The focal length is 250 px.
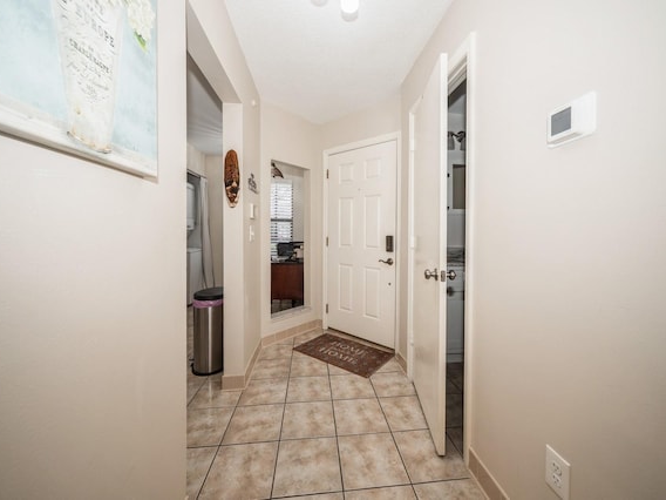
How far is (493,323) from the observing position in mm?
1179

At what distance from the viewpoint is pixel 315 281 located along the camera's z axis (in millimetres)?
3317

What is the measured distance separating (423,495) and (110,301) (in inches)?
60.2

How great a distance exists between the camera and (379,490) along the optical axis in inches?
48.2

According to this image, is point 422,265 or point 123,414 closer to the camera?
point 123,414

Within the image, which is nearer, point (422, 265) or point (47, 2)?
point (47, 2)

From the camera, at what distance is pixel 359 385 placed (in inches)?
82.0

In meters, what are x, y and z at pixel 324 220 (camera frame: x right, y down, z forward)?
(-0.10, -0.37, 3.16)

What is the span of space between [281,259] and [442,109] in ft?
11.7

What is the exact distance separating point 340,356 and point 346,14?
2733 mm

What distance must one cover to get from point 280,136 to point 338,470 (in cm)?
294

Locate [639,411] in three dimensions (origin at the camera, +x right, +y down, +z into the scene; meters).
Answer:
(0.81, 0.42, 0.65)

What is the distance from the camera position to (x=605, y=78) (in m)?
0.71

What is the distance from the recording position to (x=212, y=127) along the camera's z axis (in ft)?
11.5

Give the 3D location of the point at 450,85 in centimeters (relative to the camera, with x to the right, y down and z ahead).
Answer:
(79, -110, 168)

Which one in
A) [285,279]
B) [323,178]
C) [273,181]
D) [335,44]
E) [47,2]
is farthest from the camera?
[273,181]

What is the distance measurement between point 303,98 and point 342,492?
312cm

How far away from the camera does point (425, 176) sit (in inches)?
67.7

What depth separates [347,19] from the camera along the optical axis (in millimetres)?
1654

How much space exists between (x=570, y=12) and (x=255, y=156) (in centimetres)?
223

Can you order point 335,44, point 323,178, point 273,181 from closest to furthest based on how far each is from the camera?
point 335,44
point 323,178
point 273,181

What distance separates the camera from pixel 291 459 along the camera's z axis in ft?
4.61

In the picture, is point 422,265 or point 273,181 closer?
point 422,265
